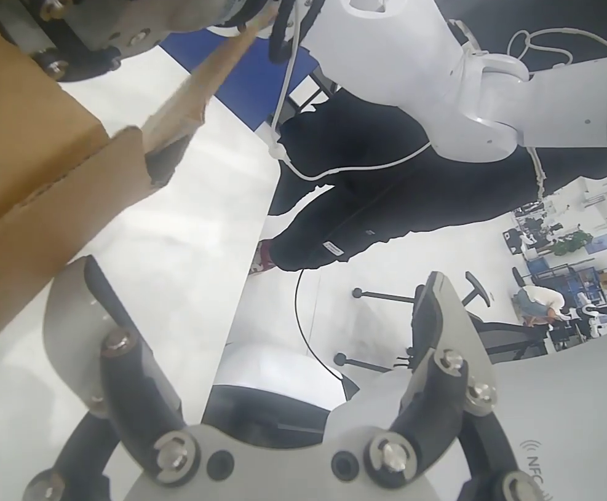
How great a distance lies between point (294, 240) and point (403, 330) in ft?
4.897

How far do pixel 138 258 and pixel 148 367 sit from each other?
0.271m

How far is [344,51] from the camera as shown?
8.89 inches

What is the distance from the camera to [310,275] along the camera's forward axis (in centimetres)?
158.1

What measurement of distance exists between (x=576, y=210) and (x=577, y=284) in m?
1.302

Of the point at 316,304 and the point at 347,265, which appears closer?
the point at 316,304

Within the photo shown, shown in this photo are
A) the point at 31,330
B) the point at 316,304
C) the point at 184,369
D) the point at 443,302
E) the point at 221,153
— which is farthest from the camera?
the point at 316,304

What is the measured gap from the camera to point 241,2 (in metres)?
0.137

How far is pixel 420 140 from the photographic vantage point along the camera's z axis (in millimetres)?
571

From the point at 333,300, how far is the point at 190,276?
1361 mm

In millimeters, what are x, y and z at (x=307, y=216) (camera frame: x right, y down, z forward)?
(12, -99, 857)

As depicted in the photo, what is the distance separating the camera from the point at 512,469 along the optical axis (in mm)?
69

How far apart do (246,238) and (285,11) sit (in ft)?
1.015

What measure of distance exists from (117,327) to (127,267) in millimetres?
250

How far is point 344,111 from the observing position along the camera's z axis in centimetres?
66.6

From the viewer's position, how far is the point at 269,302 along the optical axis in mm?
1309

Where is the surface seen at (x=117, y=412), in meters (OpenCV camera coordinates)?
(-0.042, 0.037, 0.061)

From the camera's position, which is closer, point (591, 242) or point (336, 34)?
point (336, 34)

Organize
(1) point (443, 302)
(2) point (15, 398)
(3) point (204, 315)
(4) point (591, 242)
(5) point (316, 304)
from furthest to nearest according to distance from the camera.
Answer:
(4) point (591, 242) → (5) point (316, 304) → (3) point (204, 315) → (2) point (15, 398) → (1) point (443, 302)

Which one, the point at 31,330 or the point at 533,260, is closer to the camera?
the point at 31,330

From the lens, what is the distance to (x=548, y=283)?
17.398ft

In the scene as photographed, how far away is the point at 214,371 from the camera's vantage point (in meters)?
0.318

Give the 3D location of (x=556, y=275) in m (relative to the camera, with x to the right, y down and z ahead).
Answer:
(4.528, 0.448, 5.277)
